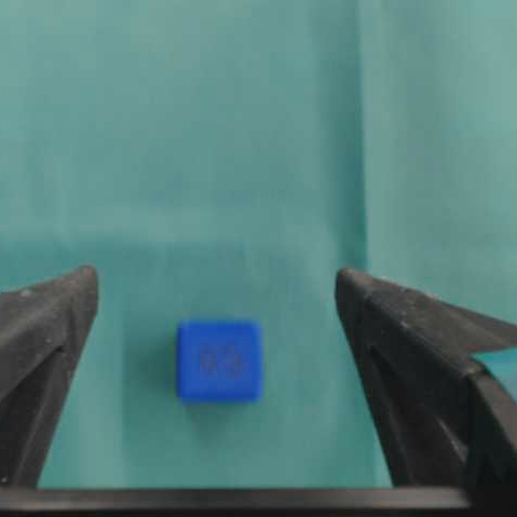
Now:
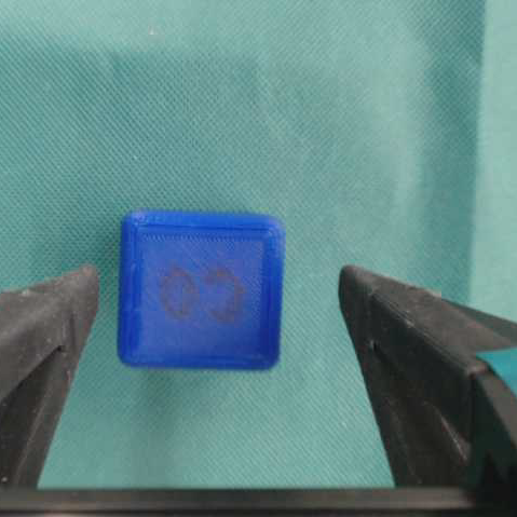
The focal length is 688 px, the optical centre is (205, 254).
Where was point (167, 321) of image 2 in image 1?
[202, 375]
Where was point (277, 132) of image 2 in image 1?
[258, 284]
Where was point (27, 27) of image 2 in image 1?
[122, 233]
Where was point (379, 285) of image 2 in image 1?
on the gripper
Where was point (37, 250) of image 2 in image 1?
[126, 353]
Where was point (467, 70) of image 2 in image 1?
[360, 248]
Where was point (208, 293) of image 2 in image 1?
[223, 360]
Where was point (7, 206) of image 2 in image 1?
[109, 328]
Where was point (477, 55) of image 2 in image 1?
[364, 240]
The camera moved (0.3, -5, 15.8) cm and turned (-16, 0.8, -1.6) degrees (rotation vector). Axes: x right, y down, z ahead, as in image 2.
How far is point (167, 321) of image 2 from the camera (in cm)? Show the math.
Match in image 1: (202, 375)
Lens distortion: small
Without the rotation = (202, 375) rotated by (16, -0.8, 1.6) degrees = (192, 181)
Parallax in y = 181 - 321 = -140 px
Pixels from centre = 181 - 254 = -73 px
Depth = (focal length × move down - pixels from centre × move ahead) / parallax = (688 × (-5) - (-73) × 15.8) / (-140) = (-3440 - (-1153.4)) / (-140) = -2286.6 / (-140) = 16.3 cm
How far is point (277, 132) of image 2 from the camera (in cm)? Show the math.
Match in image 1: (258, 284)
Lens distortion: small
Without the rotation = (258, 284) rotated by (16, -0.8, 1.6) degrees = (251, 90)
Parallax in y = 90 - 132 = -42 px
Pixels from centre = 90 - 254 = -164 px
Depth = (focal length × move down - pixels from centre × move ahead) / parallax = (688 × (-5) - (-164) × 15.8) / (-42) = (-3440 - (-2591.2)) / (-42) = -848.8 / (-42) = 20.2 cm
